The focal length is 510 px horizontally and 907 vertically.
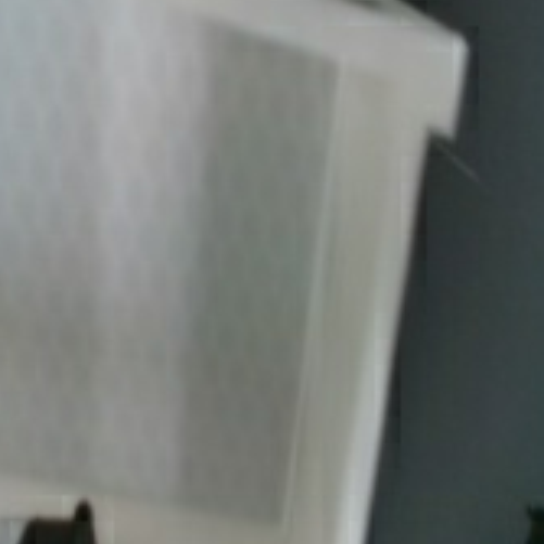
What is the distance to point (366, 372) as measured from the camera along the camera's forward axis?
0.087 metres

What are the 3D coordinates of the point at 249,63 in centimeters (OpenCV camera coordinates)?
(-0.5, -2.6, 11.5)

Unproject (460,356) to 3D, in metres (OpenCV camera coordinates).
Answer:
(0.050, 0.013, 0.136)

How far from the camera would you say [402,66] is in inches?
2.96

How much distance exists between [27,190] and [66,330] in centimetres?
2.1

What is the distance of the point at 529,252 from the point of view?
0.430ft

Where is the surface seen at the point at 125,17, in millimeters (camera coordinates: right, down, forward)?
(-31, -31, 111)

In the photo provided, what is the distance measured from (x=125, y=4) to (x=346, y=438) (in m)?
0.069

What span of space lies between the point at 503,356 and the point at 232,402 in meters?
0.072

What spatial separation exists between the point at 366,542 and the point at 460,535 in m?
0.028

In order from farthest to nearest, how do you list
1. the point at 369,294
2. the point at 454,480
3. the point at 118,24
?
the point at 454,480 → the point at 118,24 → the point at 369,294

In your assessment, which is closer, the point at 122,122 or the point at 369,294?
the point at 369,294

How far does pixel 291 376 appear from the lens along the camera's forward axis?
0.131 m

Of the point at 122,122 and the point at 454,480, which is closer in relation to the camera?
the point at 122,122

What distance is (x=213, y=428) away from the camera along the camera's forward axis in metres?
0.133

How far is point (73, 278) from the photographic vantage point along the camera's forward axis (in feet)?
0.400

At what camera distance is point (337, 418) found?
0.340 feet

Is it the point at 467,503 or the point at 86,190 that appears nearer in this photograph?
the point at 86,190

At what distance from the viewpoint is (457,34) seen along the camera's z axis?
0.119 metres

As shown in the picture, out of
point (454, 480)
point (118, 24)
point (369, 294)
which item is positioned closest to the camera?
point (369, 294)

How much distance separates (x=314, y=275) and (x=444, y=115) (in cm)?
5.3

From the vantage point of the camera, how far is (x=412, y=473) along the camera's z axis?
0.467 ft

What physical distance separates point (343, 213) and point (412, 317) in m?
0.032
